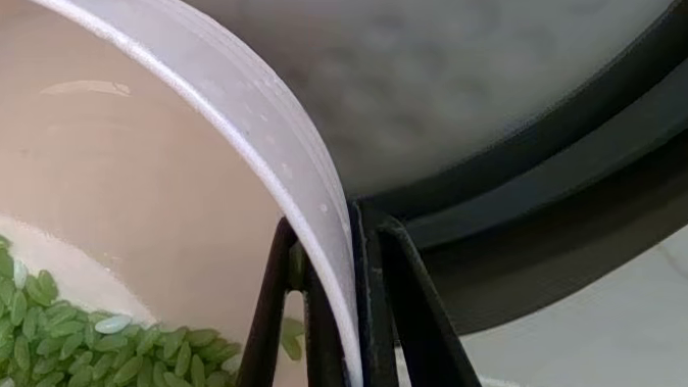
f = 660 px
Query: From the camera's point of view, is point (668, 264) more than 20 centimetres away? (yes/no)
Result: yes
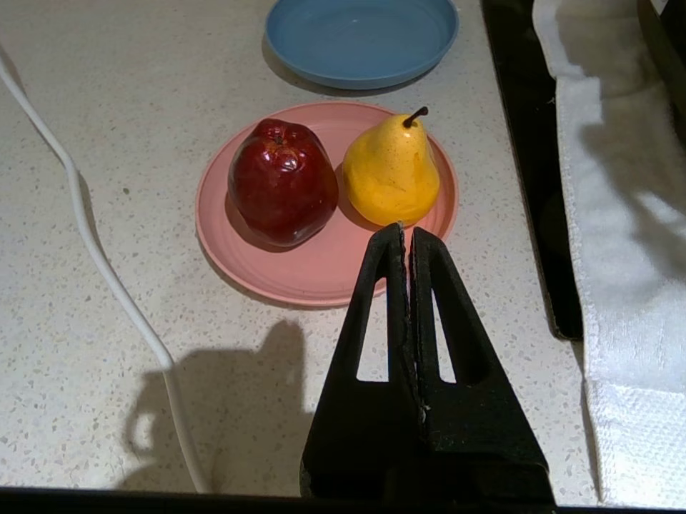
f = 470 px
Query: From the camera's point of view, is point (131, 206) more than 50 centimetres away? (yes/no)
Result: no
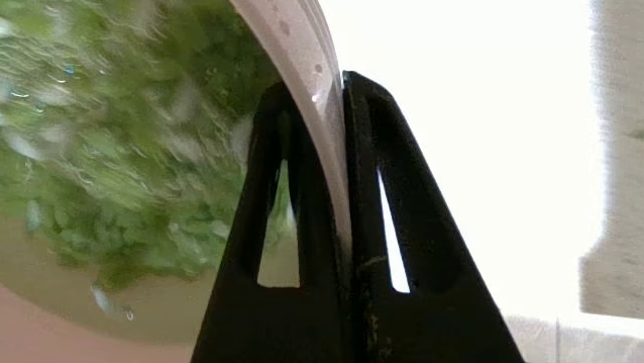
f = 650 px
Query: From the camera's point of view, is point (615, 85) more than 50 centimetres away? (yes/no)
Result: no
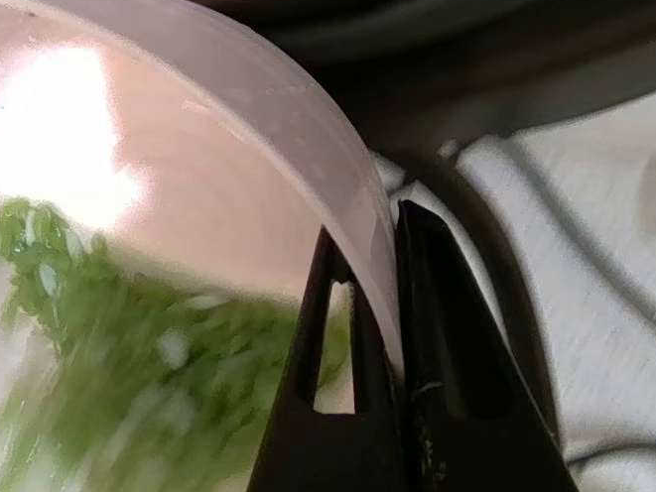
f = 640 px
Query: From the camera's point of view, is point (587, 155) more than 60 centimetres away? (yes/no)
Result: no
